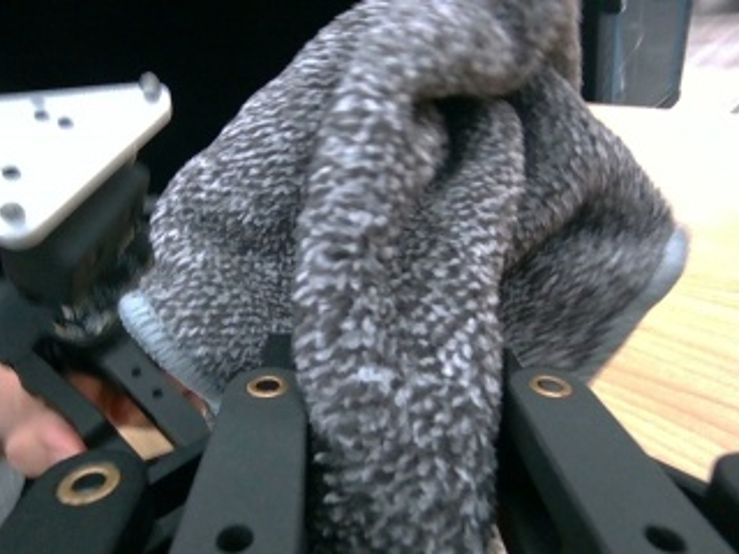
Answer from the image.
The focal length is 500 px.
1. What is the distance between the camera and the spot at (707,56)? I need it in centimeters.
220 cm
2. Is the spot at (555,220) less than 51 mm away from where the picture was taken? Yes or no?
No
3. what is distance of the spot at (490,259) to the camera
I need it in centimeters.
8 cm
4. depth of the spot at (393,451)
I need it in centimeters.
7 cm
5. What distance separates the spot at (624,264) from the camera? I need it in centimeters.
10 cm
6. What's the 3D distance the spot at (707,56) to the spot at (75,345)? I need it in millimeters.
2725 mm
